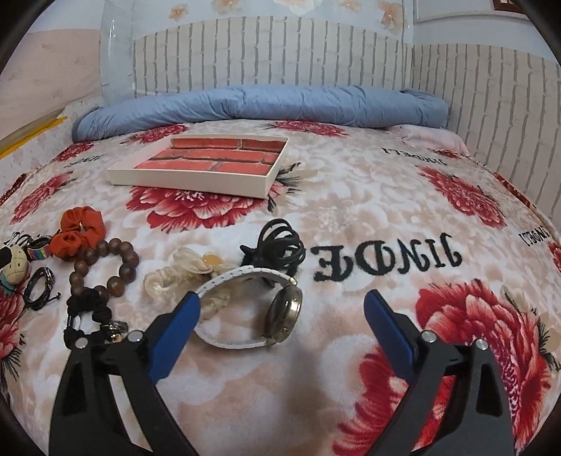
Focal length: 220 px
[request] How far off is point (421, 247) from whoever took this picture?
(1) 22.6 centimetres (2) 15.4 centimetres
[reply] (1)
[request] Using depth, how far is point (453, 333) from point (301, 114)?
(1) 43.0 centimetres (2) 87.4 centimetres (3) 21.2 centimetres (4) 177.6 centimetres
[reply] (2)
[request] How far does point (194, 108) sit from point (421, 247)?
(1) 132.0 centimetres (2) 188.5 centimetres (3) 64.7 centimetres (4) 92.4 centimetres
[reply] (4)
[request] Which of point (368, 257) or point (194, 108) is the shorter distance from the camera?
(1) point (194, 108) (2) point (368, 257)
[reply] (2)
